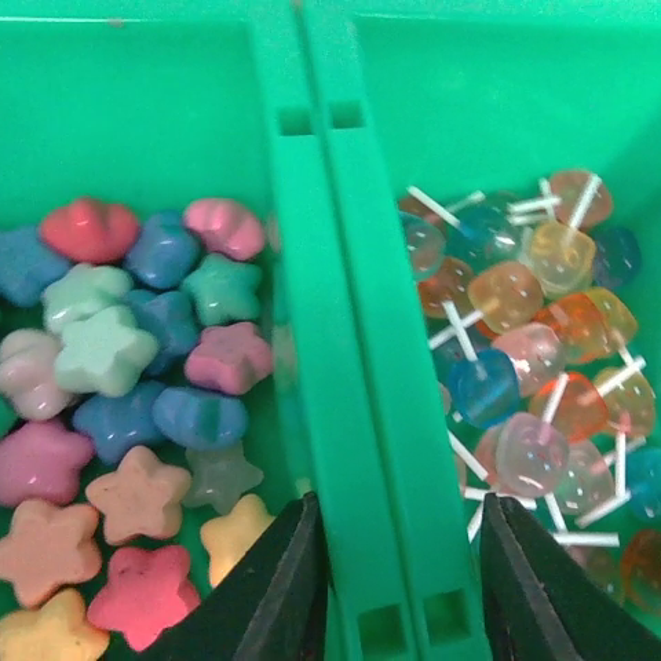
Relative to the bin at pixel column 459, row 97, is steering to the right a move toward or away from it?
Answer:
toward
If the left half of the photo were blacked out, could you still see the part of the bin at pixel column 459, row 97?
Answer:
yes
